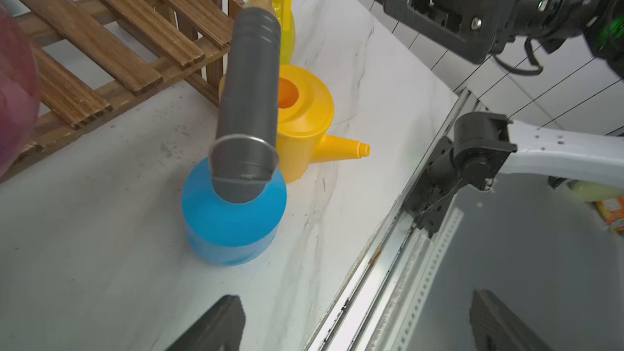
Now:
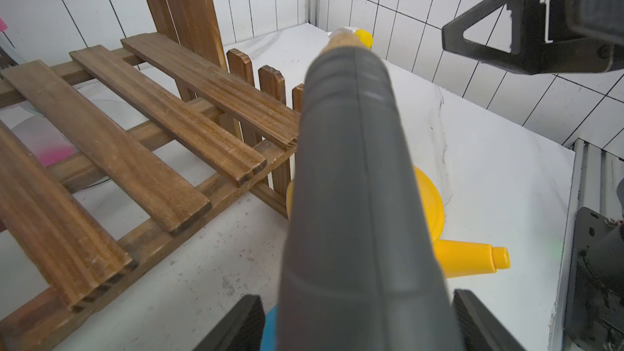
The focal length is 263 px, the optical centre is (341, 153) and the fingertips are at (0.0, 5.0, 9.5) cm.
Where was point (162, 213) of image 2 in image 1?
[126, 78]
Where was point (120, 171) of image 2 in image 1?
[82, 39]
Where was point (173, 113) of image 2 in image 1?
out of view
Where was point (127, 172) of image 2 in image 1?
[88, 42]
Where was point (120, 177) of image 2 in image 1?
[83, 45]
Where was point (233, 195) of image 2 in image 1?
[178, 75]
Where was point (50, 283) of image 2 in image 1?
[52, 108]
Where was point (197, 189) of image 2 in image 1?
[150, 66]
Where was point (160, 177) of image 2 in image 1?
[118, 51]
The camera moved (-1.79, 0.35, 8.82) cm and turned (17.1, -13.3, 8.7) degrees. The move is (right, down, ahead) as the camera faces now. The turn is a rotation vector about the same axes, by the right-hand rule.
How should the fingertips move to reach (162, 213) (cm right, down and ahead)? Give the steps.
Match in image 1: (126, 78)
Lens distortion: small
Corrected for the turn = (126, 78) rotated by (-17.1, 13.3, -8.7) degrees = (214, 187)
Parallax in x = 214 - 162 = 52 px
Pixels from centre = 214 - 341 = -127 px
Depth = (focal length * move right - pixels from centre * move ahead) / parallax = (263 * (-1.79) - (-127) * 8.82) / 52 = (-470.77 - (-1120.14)) / 52 = 649.37 / 52 = 12.5 cm
Right of the camera: about -8.5 cm
Down from the camera: about 2.7 cm
Offset = (right, down, depth) - fingertips = (-8.5, 2.7, 12.5) - (0.0, 5.0, 9.5) = (-8.5, -2.3, 3.0) cm
Between the fingers? no
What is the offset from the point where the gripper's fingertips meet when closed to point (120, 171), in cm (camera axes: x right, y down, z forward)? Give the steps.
Match in image 1: (82, 39)
Lens distortion: small
Corrected for the turn = (82, 39) rotated by (-17.1, 13.3, -8.7) degrees = (185, 162)
Parallax in x = 185 - 120 = 65 px
Pixels from centre = 185 - 341 = -156 px
Depth = (focal length * move right - pixels from centre * move ahead) / parallax = (263 * (-1.79) - (-156) * 8.82) / 65 = (-470.77 - (-1375.92)) / 65 = 905.15 / 65 = 13.9 cm
Right of the camera = (x - centre x) * depth / focal length = (120 - 341) * 13.9 / 263 = -11.7 cm
Down from the camera = (y - centre y) * depth / focal length = (171 - 153) * 13.9 / 263 = 1.0 cm
Offset = (right, down, depth) - fingertips = (-11.7, 1.0, 13.9) - (0.0, 5.0, 9.5) = (-11.7, -4.0, 4.4) cm
Between the fingers? no
